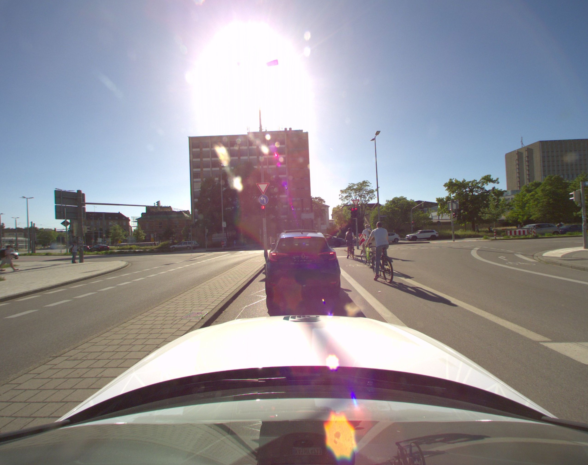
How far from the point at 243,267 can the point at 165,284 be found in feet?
9.53

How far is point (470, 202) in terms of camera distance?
42164 millimetres

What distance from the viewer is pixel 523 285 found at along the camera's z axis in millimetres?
5868

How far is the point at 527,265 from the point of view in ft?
28.2

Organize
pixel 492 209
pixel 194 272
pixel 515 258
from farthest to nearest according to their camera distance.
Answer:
pixel 492 209 > pixel 515 258 > pixel 194 272

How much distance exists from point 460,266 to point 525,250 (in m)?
7.07

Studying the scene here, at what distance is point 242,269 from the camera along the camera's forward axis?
874 centimetres

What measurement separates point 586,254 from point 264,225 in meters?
56.3

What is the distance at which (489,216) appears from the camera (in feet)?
115

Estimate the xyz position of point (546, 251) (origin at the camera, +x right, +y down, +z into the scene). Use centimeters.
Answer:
(1336, 100, 1152)

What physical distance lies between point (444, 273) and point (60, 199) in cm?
2729

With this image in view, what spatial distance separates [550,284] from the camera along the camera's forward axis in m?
5.81

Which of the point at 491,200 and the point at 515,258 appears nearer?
the point at 515,258

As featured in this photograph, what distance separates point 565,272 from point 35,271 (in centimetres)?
2587

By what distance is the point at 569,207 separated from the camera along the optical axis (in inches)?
1692

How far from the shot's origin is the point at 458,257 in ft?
37.4

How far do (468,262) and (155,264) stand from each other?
17.3 meters

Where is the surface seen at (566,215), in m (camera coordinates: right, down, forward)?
(55.45, -3.33, 44.23)

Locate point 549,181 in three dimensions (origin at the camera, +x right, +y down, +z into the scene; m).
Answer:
(53.29, -10.58, 45.40)

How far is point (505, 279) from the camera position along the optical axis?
21.6 feet

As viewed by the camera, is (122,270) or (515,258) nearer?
(515,258)

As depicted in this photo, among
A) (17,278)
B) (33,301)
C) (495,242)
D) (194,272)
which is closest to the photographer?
(33,301)
